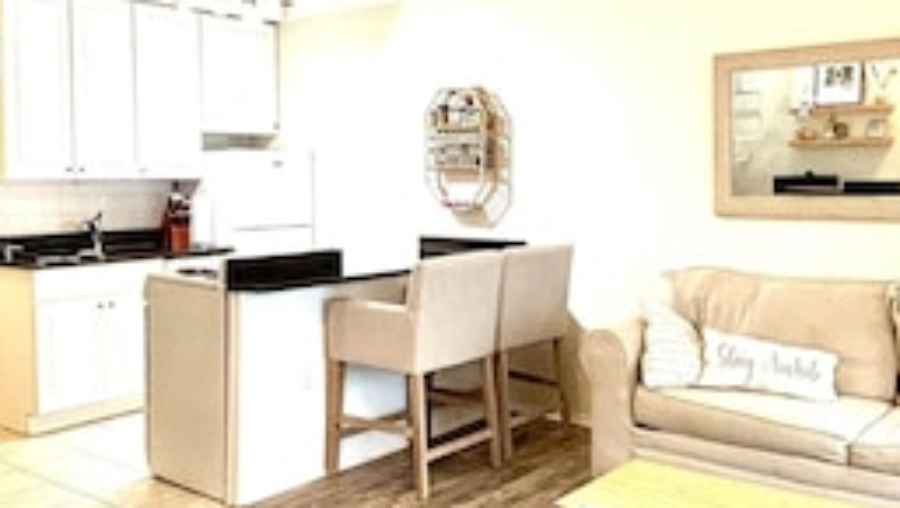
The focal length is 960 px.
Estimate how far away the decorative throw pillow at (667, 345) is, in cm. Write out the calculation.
Edges: (661, 301), (661, 389)
Actual size: about 34.0 cm
Apparent size = 389 - 301 = 88 px
Distance = focal length * actual size / apparent size = 960 * 34.0 / 88 = 370.9 cm
